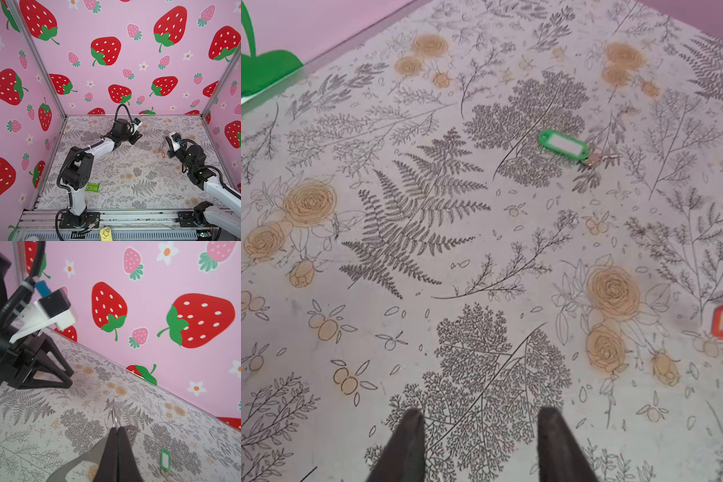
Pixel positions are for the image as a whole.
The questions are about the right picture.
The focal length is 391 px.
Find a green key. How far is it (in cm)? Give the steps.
Position in the image: (563, 146)
Opposite edges: (539, 134), (588, 155)
Size in the image = √((588 − 539)² + (155 − 134)²) = 53 px
Real size ≈ 4.9 cm
Depth = focal length × real size ÷ size in the image = 391 × 4.9 ÷ 53 = 36.1 cm
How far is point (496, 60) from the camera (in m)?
0.424
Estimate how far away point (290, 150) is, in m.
0.332
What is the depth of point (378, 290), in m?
0.273
